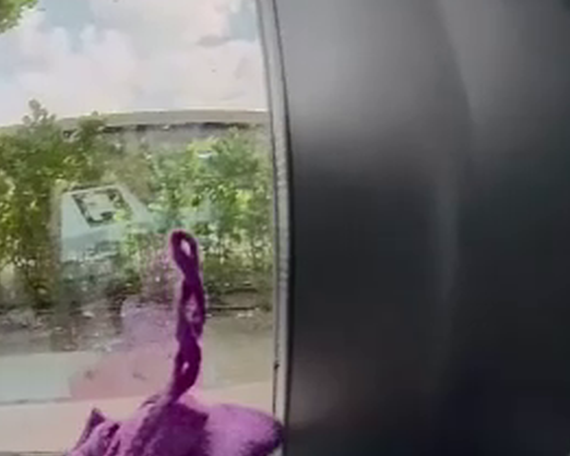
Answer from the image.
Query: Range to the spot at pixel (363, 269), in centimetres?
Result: 11
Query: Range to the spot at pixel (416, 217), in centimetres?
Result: 9
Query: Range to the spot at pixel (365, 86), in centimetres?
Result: 10
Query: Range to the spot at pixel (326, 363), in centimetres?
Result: 12
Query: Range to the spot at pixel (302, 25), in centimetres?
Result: 12
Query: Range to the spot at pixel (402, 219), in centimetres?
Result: 9
